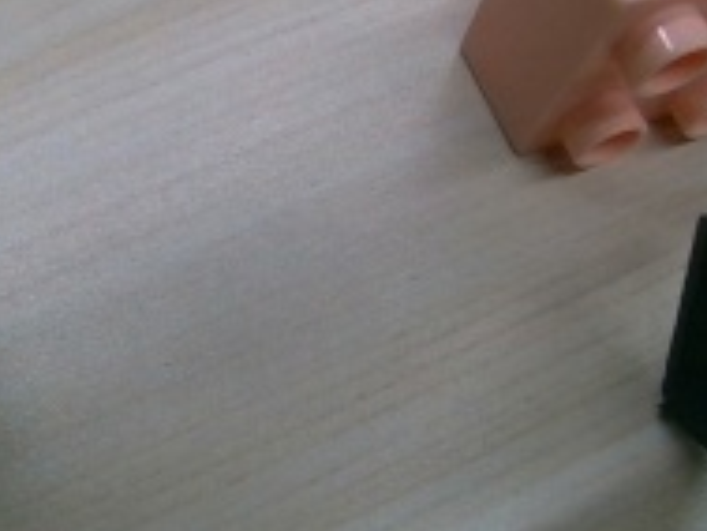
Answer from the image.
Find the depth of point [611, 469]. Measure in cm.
About 10.2 cm from the camera.
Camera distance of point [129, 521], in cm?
Roughly 9.0 cm.
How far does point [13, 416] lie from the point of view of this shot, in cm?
9.2 cm or so.
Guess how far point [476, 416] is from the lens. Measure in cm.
10.1 cm from the camera.
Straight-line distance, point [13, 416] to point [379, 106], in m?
They're about 0.064 m apart.
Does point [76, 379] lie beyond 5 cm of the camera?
Yep
